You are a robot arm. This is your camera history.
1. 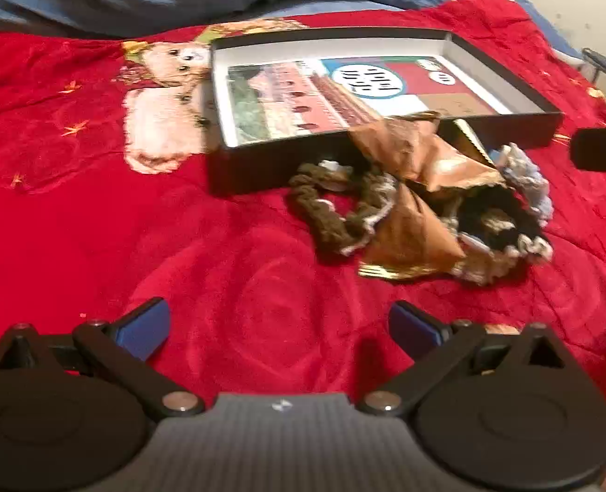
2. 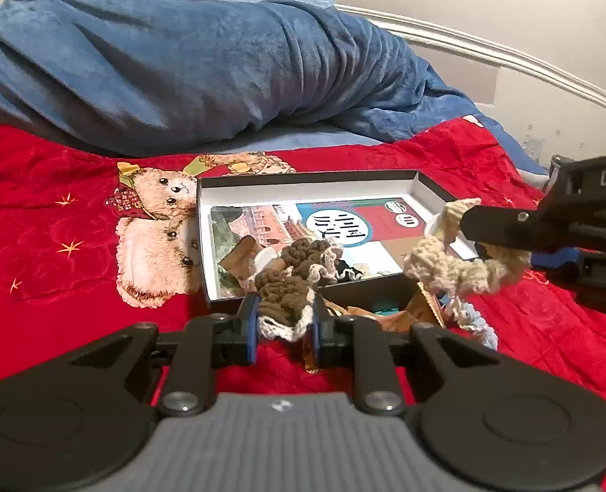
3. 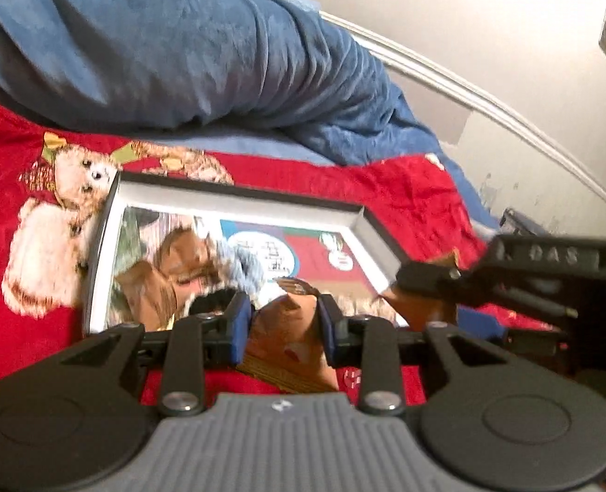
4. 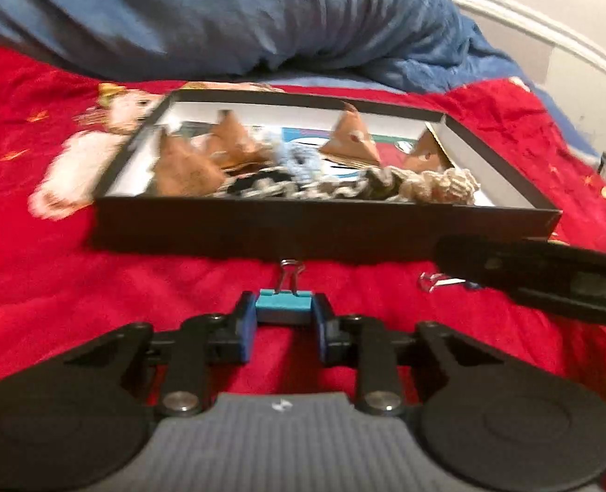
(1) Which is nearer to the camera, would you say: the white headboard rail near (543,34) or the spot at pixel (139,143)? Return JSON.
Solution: {"answer": "spot at pixel (139,143)"}
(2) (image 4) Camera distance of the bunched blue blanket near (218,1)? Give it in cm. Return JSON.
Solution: {"answer_cm": 41.1}
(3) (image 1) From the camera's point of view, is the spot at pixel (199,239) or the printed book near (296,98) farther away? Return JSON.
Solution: {"answer": "printed book near (296,98)"}
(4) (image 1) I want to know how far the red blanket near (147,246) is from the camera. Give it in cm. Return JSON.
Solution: {"answer_cm": 19.4}
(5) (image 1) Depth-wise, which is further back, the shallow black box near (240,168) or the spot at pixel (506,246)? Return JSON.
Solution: {"answer": "shallow black box near (240,168)"}
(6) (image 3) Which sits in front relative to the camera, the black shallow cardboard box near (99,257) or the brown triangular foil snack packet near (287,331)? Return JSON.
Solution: {"answer": "brown triangular foil snack packet"}
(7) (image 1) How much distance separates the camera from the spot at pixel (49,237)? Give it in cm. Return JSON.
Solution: {"answer_cm": 19.2}
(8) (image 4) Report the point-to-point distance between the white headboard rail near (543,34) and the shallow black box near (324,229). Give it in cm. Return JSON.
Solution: {"answer_cm": 132.7}
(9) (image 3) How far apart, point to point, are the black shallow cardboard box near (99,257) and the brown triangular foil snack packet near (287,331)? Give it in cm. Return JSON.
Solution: {"answer_cm": 18.9}
